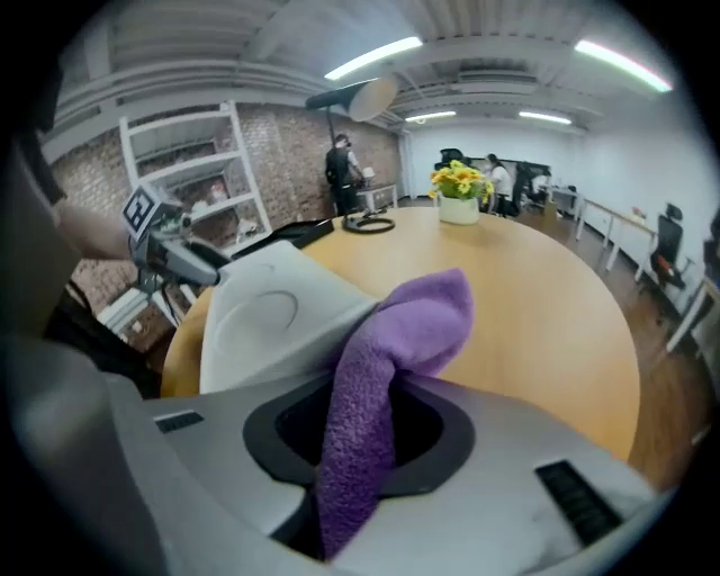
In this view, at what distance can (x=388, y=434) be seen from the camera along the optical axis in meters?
0.065

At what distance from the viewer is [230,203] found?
3.895 ft

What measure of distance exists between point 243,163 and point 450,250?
188.4 centimetres

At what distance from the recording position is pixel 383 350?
0.267 ft

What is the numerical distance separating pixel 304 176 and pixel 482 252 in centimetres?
293.3

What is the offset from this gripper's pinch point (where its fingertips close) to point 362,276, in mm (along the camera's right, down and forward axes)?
(11, -66, 194)

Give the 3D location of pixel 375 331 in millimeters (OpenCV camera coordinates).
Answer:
(8, 25, 88)

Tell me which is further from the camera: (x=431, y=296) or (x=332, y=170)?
(x=332, y=170)

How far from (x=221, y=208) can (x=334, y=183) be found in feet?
5.650

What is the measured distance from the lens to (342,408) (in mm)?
68

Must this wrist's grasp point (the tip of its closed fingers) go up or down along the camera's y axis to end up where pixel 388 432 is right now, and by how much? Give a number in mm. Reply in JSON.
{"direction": "down", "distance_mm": 19}

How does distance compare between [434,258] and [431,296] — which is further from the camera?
[434,258]

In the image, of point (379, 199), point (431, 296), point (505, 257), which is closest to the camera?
point (431, 296)

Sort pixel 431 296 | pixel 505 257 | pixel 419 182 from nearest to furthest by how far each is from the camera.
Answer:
1. pixel 431 296
2. pixel 505 257
3. pixel 419 182

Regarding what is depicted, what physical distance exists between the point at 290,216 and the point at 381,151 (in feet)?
11.425

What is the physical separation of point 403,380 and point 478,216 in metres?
0.585

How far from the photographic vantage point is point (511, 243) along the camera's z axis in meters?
0.322

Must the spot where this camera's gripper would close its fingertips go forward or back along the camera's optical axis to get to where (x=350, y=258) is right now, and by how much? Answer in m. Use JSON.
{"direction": "forward", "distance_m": 0.266}

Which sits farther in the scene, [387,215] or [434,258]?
[387,215]

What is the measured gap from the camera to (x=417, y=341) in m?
0.090

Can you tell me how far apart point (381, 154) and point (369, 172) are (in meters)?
1.909

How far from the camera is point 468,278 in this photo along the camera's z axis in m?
0.247

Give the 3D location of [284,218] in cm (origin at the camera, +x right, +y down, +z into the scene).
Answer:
(-113.8, -96.3, 231.2)

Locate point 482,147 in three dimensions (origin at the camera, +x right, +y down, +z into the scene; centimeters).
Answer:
(317.4, -354.5, 314.2)

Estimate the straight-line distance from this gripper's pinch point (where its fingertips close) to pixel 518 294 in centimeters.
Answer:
25.9

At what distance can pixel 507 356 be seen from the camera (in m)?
0.134

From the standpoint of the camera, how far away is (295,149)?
2.147m
